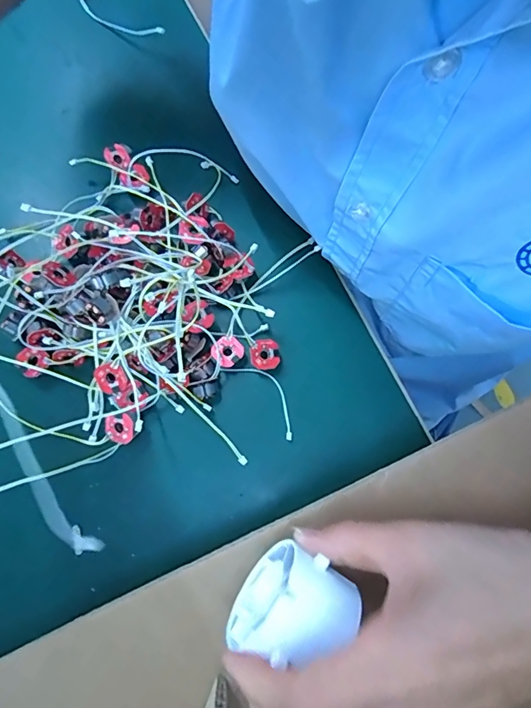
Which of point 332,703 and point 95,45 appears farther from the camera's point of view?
point 95,45

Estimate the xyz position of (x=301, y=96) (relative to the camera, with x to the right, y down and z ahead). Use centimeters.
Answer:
(1.6, -11.2, 19.8)

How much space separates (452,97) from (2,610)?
1.168ft

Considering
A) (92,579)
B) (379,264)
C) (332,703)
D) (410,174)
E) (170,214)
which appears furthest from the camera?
(170,214)

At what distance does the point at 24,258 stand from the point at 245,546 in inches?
9.57

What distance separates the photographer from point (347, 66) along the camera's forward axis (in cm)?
17.5

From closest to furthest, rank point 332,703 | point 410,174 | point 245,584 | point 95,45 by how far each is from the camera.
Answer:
point 332,703, point 410,174, point 245,584, point 95,45

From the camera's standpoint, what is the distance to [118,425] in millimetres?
274

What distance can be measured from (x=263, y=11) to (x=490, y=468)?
9.00 inches

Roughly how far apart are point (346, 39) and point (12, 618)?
1.148ft

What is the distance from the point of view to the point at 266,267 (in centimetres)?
32.4

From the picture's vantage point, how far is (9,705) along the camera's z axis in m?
0.21

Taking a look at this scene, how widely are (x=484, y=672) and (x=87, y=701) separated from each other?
18.4 centimetres

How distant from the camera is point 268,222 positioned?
0.33 meters

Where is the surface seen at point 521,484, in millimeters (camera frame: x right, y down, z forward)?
(129, 66, 228)

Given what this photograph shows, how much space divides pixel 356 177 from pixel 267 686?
0.682ft

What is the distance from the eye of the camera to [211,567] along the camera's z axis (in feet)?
0.73

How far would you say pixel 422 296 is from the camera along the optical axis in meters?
0.24

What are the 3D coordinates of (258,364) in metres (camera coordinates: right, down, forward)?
(-0.004, 0.007, 0.294)

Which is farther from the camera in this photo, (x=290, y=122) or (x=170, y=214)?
(x=170, y=214)

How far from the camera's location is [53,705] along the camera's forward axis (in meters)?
0.22

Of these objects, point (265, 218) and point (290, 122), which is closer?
point (290, 122)

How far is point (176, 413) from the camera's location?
0.30 metres
